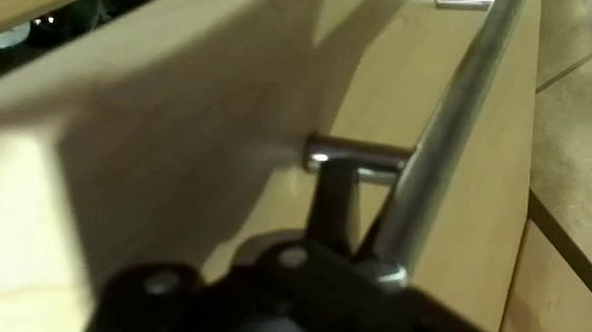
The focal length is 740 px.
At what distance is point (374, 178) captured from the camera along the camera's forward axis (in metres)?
0.158

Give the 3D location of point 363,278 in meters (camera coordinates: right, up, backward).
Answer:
(0.010, -0.016, -0.109)

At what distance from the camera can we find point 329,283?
0.359 ft

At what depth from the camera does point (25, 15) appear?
1.501 ft

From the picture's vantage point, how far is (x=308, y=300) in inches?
4.22

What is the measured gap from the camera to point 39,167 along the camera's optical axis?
10.7 cm

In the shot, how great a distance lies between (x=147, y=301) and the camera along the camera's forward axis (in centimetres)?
10.8

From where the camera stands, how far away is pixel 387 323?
0.093 m

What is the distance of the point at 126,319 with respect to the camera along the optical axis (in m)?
0.106

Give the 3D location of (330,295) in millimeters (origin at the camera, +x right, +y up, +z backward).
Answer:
(5, -18, -106)

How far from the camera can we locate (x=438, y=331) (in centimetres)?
9.1
